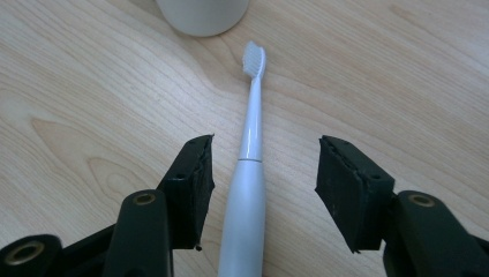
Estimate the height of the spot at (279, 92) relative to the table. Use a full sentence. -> Measured up from the table, the spot at (279, 92) is at 0.0 cm.
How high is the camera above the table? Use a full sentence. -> The lens's height over the table is 16.8 cm.
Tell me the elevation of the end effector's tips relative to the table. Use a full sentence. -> The tool tip's height over the table is 5.7 cm.
